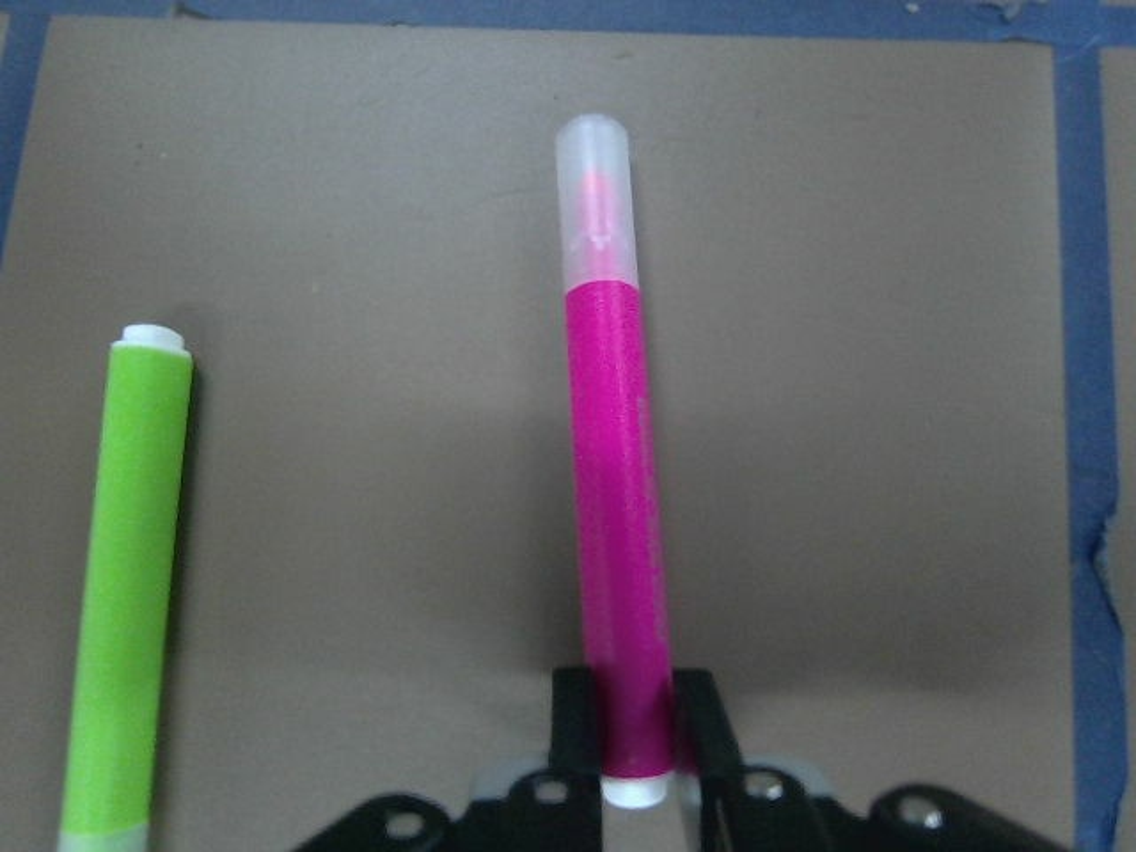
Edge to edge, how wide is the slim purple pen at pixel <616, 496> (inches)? Around 0.6 inches.
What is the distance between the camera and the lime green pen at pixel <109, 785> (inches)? Around 6.1 inches.
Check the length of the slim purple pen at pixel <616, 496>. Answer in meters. Around 0.139 meters.
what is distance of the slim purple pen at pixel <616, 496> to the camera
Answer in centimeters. Around 15.5 centimeters.
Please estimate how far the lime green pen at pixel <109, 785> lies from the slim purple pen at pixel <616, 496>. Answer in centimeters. Around 11.1 centimeters.
